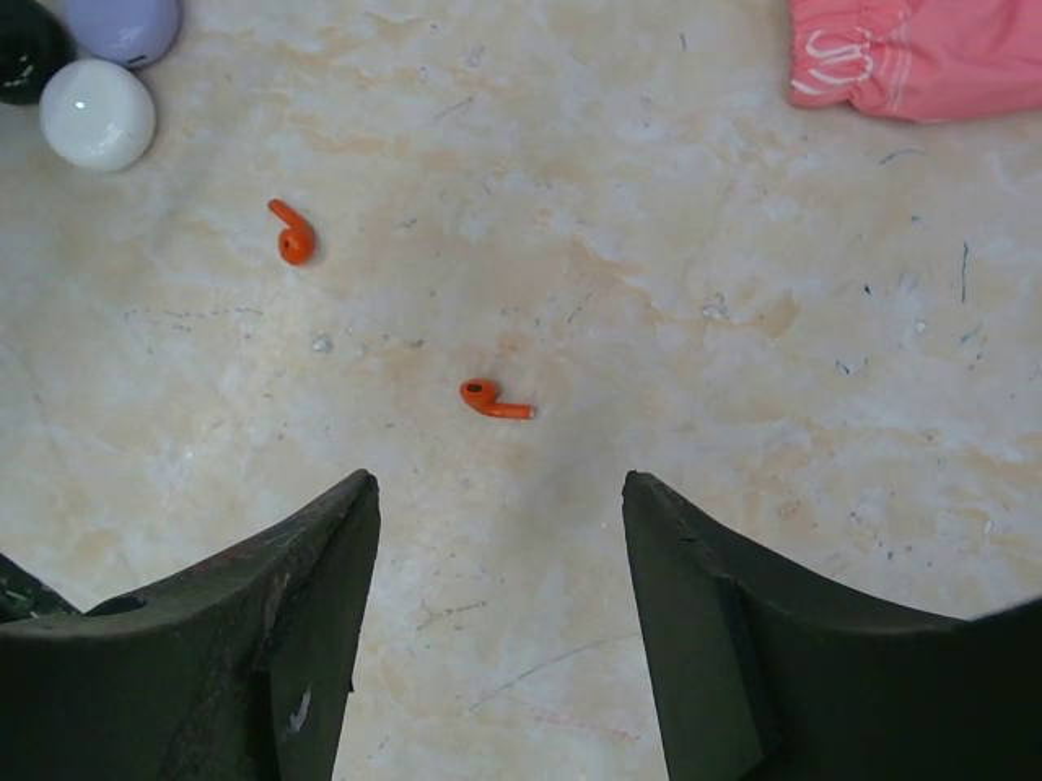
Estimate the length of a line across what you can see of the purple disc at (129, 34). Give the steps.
Actual size ≈ 4.4 cm
Edge pixels: (72, 34), (176, 34)
Size in the image = 176 - 72 = 104 px
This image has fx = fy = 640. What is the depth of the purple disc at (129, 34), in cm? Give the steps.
Depth = focal length · actual size / size in the image = 640 · 4.4 / 104 = 27.1 cm
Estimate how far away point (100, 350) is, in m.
0.295
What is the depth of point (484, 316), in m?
0.277
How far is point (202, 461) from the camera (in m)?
0.287
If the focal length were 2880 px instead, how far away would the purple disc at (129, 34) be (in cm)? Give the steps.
Depth = focal length · actual size / size in the image = 2880 · 4.4 / 104 = 121.8 cm
